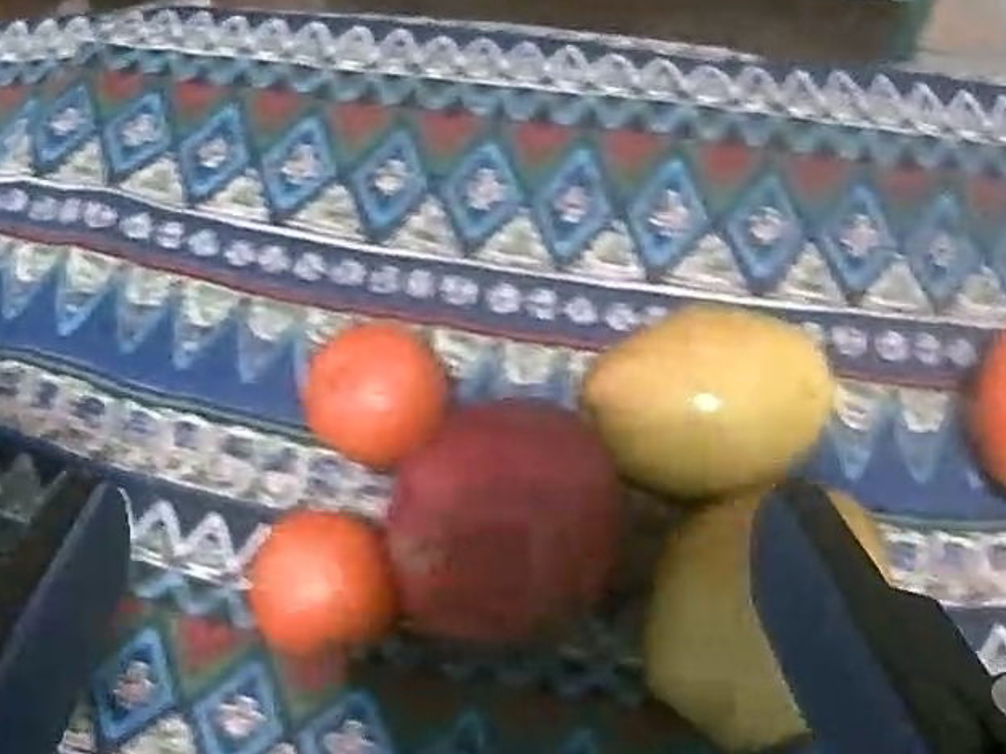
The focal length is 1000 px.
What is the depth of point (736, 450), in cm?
27.1
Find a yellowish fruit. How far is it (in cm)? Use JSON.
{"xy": [714, 667], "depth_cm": 23.6}
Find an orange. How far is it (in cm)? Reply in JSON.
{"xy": [375, 391], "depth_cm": 30.4}
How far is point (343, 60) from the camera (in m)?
0.40
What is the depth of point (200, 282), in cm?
36.6
